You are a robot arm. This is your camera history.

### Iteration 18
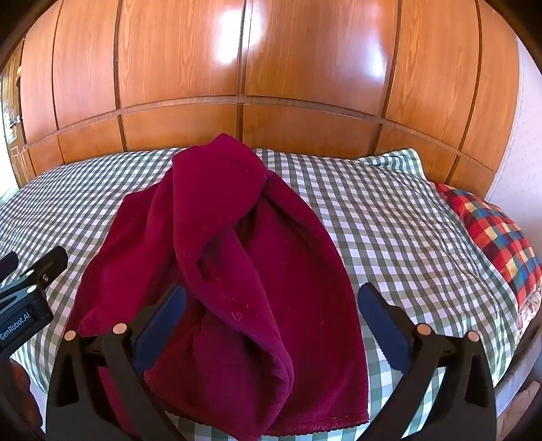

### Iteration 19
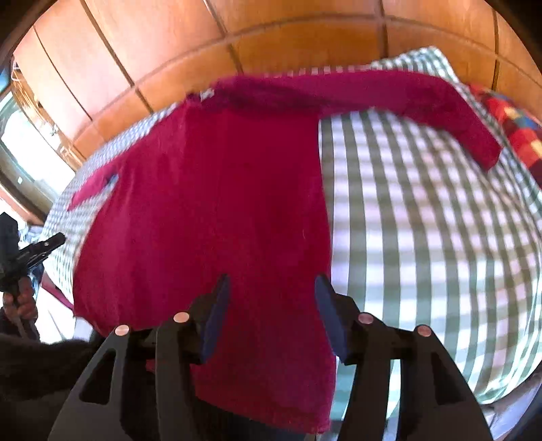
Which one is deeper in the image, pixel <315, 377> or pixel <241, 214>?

Pixel <241, 214> is further away.

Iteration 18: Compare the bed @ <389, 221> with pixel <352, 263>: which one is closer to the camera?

Pixel <352, 263> is nearer the lens.

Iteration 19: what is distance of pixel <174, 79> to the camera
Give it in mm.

It's about 482 millimetres away.

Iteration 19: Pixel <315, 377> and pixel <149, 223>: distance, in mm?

Close to 228 millimetres.

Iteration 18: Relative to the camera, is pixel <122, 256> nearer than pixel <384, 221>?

yes

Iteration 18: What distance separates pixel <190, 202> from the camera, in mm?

Somewhere near 166 millimetres.

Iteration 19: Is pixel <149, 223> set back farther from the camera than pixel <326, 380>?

yes

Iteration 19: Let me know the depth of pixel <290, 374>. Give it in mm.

Pixel <290, 374> sits about 116 millimetres away.

